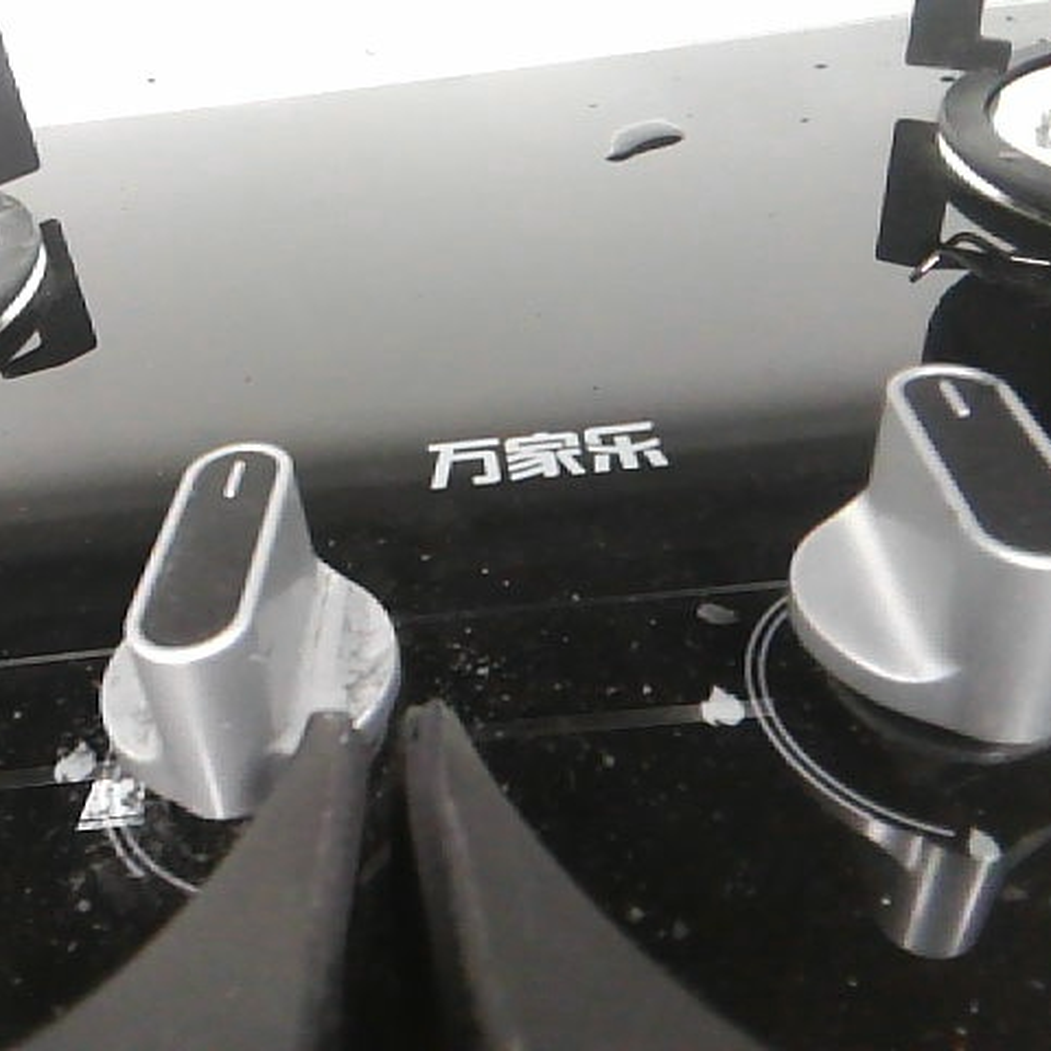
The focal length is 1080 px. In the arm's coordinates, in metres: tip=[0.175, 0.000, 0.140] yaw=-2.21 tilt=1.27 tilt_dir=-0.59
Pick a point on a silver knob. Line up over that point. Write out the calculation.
Silver knob: at (248, 640)
Where the gripper would land: (418, 956)
Error right in the image ≈ -0.015 m
Error up in the image ≈ 0.017 m
Image right, in the arm's axes = (cos(yaw), sin(yaw)) = (cos(-2.21), sin(-2.21)) = (-0.597, -0.803)
Image up, in the arm's axes = (-sin(yaw), cos(yaw)) = (0.803, -0.597)
Move = error right × image right + error up × image up = -0.015 × (-0.597, -0.803) + 0.017 × (0.803, -0.597) = (0.023, 0.002) m
Target = tip + move = (0.175, 0.000) + (0.023, 0.002) = (0.198, 0.002) m
Distance to move = √(0.023² + 0.002²) = 0.023 m
Lined up to begin with (within 0.02 m)? 0.023 ≥ 0.02, so no
